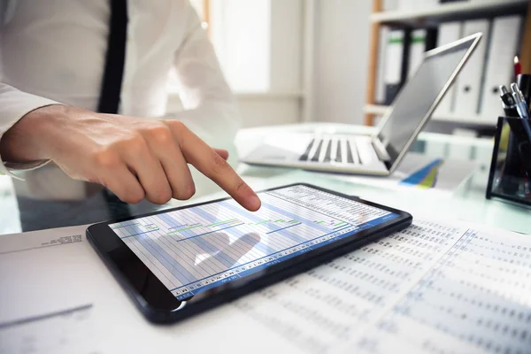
Prompt: Could you check which is nearer to the camera, the pen at (x=508, y=102) or the digital tablet at (x=233, y=245)?
Response: The digital tablet

Prompt: Identify the one closer to the camera: the binder at (x=499, y=64) or the point at (x=59, y=64).
Response: The point at (x=59, y=64)

Prompt: Give me the depth of the point at (x=88, y=62).
Response: Approximately 26.4 inches

Prompt: how about the point at (x=346, y=254), is it farther than 6 inches from the camera
Response: Yes

